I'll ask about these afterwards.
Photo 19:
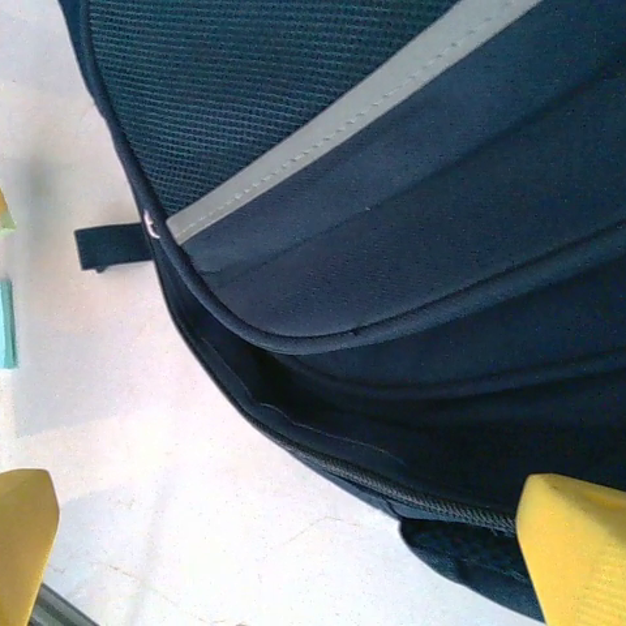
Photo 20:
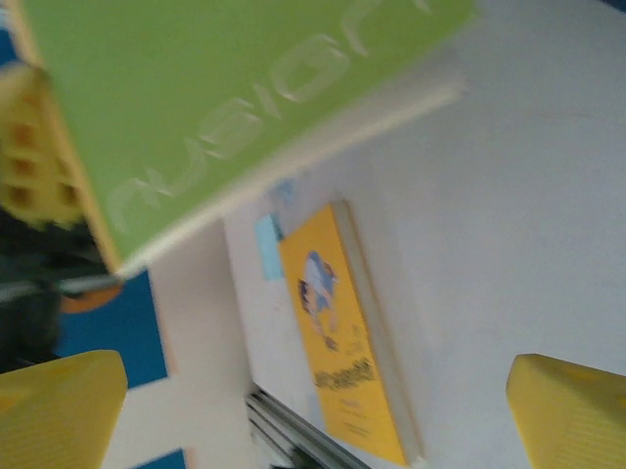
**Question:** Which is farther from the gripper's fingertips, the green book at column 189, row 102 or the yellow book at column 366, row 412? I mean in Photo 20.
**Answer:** The yellow book.

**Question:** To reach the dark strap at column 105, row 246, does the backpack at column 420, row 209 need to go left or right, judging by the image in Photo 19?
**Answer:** Left.

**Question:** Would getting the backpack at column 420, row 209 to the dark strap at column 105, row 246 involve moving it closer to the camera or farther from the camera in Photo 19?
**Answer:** Farther.

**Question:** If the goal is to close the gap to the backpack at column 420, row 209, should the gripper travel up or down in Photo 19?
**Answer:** Up.

